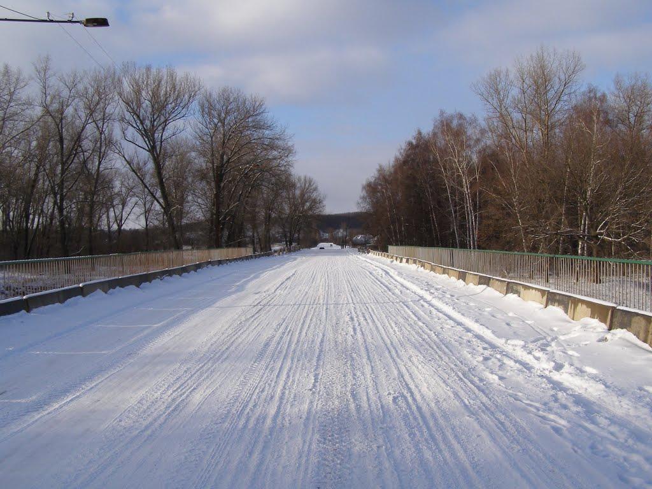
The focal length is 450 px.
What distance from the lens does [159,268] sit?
2058 cm

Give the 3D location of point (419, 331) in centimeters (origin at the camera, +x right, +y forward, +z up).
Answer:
(189, 901, -175)

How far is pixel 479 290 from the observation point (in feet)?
48.3

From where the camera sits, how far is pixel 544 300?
10664mm

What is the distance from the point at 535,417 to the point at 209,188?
46.8 m

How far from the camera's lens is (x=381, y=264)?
35.8 meters

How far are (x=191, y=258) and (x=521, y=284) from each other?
803 inches

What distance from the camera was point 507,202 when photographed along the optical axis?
88.8ft

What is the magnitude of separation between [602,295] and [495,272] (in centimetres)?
592

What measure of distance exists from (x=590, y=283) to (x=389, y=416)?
22.1 feet

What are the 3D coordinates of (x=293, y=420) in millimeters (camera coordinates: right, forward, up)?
(-329, 4570, -1801)

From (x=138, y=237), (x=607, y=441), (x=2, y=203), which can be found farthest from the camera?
(x=138, y=237)

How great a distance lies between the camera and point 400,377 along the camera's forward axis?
5.98m

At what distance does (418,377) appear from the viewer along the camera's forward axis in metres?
5.94

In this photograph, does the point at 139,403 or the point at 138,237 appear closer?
the point at 139,403

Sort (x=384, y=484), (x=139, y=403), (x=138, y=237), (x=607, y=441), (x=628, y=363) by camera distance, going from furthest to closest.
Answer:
(x=138, y=237) > (x=628, y=363) > (x=139, y=403) > (x=607, y=441) > (x=384, y=484)

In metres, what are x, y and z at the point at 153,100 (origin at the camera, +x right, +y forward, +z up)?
(-14.29, 37.06, 11.96)

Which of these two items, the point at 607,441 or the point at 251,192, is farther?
the point at 251,192

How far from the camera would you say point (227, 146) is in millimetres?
43312

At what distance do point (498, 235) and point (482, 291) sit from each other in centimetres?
1727

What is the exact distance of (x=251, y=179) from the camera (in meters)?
47.6

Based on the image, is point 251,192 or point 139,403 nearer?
point 139,403

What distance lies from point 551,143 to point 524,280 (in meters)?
16.5
